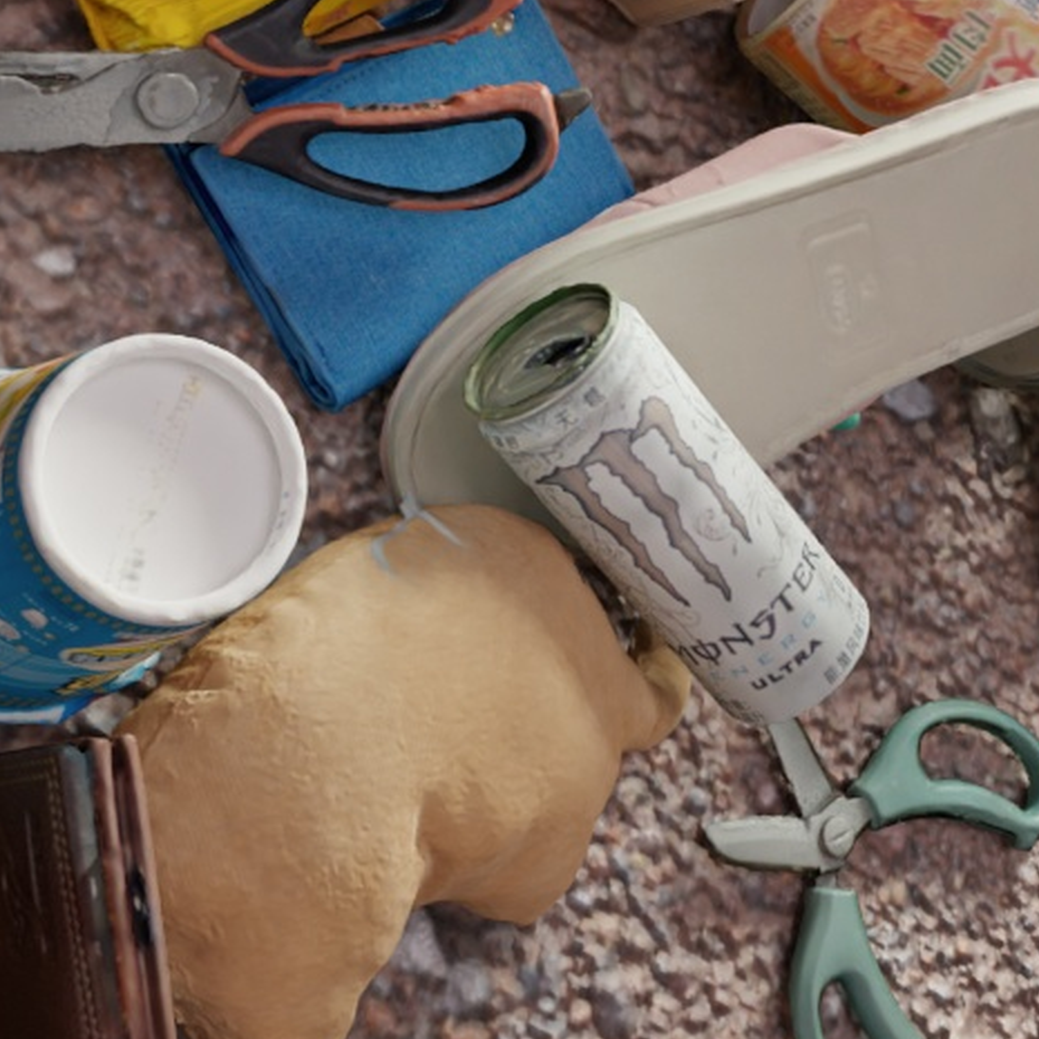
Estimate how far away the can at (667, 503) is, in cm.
62.8
